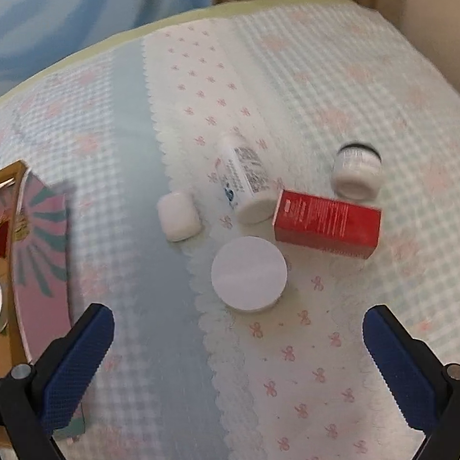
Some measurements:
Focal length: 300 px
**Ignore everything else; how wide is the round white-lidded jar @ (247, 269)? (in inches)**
Maybe 2.6 inches.

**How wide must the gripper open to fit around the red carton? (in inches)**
Around 2.0 inches across.

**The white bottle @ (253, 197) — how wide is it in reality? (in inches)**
I'd say 1.9 inches.

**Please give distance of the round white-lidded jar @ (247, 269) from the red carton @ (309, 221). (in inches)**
Roughly 2.8 inches in a straight line.

